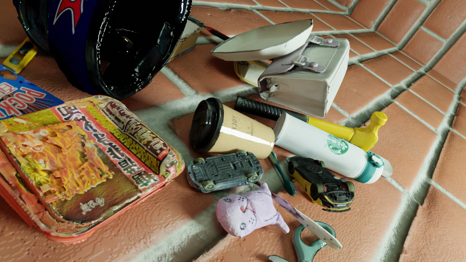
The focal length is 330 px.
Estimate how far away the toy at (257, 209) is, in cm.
46.6
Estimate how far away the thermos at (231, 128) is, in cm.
55.6
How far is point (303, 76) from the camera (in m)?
0.641
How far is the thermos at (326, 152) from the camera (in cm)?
66.0
